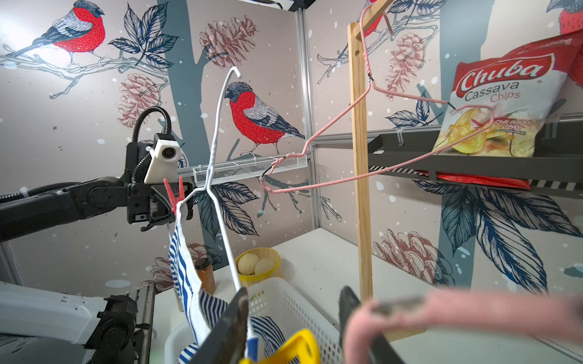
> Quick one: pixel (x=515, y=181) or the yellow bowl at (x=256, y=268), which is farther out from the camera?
I'd go with the yellow bowl at (x=256, y=268).
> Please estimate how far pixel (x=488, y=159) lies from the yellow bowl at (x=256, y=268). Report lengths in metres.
Close to 0.634 metres.
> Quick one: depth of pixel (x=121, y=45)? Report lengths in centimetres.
The depth is 62.8 centimetres.
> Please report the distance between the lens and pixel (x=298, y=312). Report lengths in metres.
It's about 0.458 metres away.
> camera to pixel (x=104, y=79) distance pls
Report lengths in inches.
I'd say 24.4 inches.
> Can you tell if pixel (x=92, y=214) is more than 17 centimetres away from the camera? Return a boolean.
true
